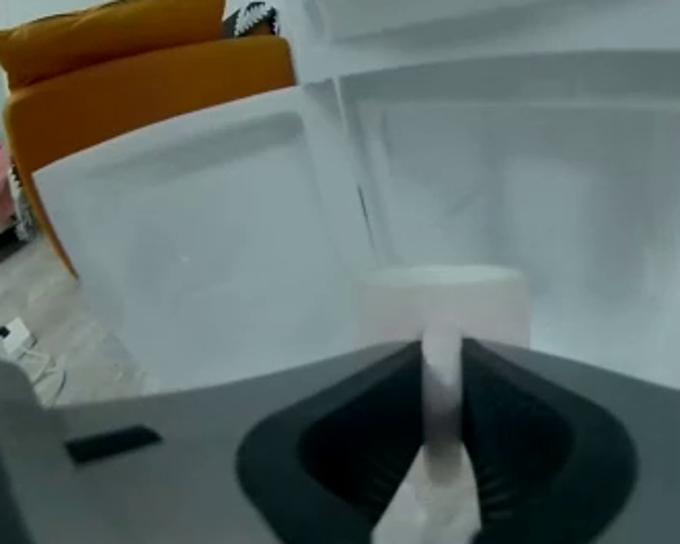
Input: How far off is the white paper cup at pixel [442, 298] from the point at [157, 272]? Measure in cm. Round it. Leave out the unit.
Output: 30
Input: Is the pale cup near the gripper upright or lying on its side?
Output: The cup is upright.
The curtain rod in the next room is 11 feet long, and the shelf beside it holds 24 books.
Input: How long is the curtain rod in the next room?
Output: The curtain rod in the next room is 11 feet long.
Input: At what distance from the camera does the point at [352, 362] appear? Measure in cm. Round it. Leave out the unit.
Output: 10
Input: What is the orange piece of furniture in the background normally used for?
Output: It is normally used for sitting on.
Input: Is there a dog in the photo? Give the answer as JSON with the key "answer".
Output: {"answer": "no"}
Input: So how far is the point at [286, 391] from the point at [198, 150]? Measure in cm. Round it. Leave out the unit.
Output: 25
